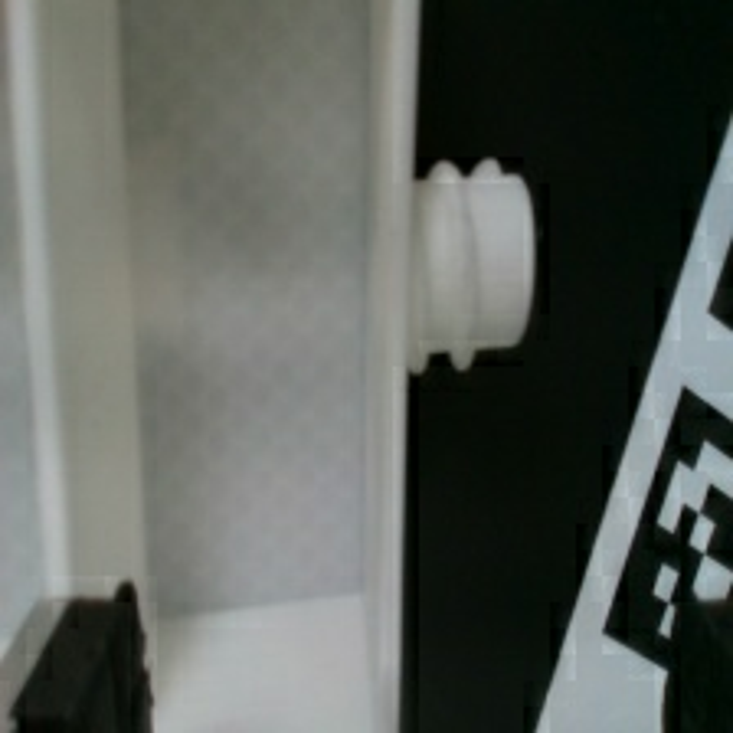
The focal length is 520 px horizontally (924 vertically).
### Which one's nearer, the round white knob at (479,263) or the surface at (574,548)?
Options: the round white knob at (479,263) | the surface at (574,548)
the round white knob at (479,263)

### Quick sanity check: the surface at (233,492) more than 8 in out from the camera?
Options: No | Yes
No

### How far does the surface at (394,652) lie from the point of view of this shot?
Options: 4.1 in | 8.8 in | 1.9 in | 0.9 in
4.1 in

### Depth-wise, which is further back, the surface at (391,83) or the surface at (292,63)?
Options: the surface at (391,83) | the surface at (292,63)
the surface at (292,63)

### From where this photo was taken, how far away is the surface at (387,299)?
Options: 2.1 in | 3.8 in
3.8 in

